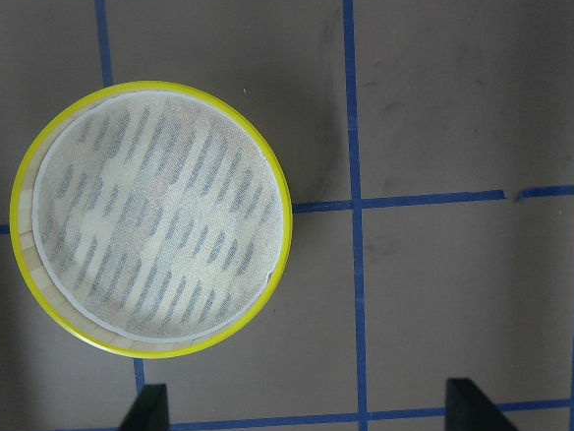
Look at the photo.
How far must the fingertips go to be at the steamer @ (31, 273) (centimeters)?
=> 30.7 centimetres
